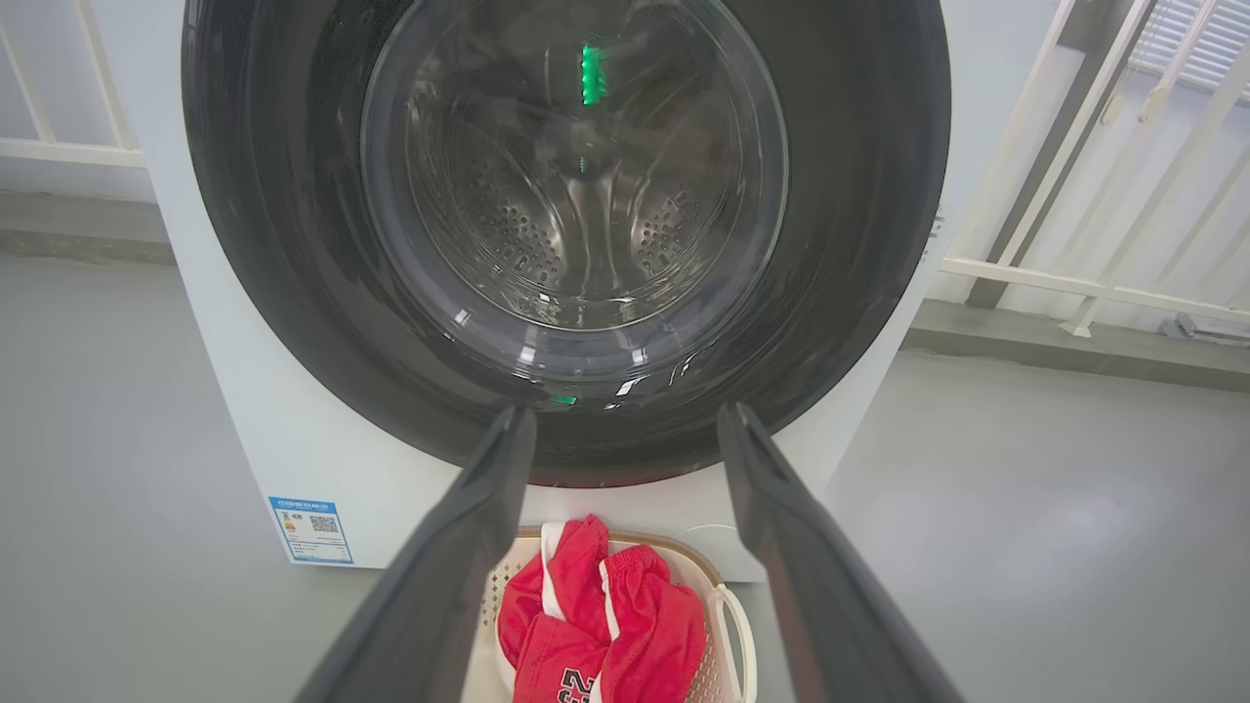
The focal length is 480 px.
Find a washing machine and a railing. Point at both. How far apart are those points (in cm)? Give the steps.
Washing machine: pixel (405, 237), depth ~ 38.7 cm
Railing: pixel (110, 152), depth ~ 94.1 cm
Offset in the image plane ~ 95.3 cm
Depth offset = 94.1 - 38.7 = 55.4 cm
Straight-line distance = sqrt(offset in the image plane**2 + depth offset**2) = sqrt(95.3**2 + 55.4**2) = 110.2 cm
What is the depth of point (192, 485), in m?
0.656
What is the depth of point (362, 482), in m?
0.488
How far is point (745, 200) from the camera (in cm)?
36.3
